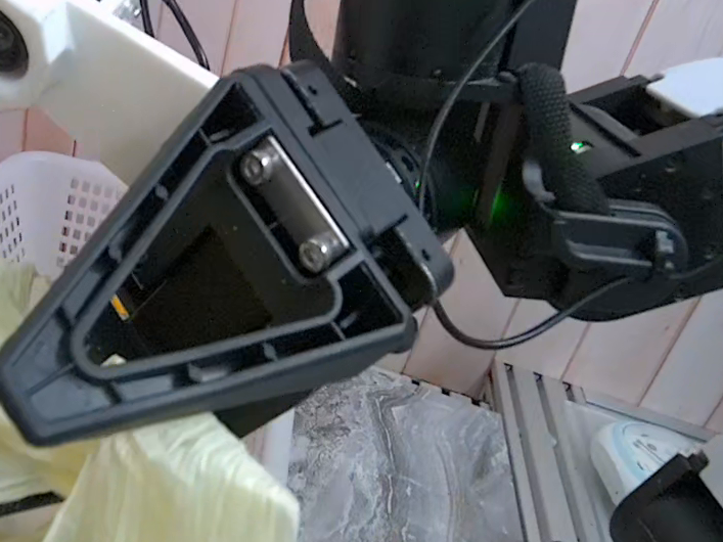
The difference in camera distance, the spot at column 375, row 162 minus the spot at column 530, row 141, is -7 cm.
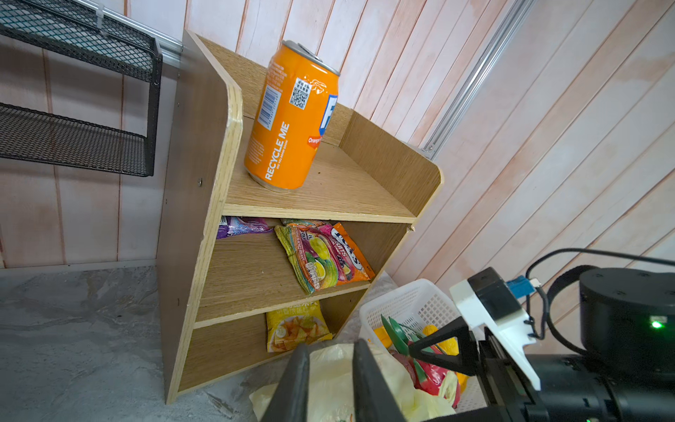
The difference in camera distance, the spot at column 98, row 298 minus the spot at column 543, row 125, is -21 cm.
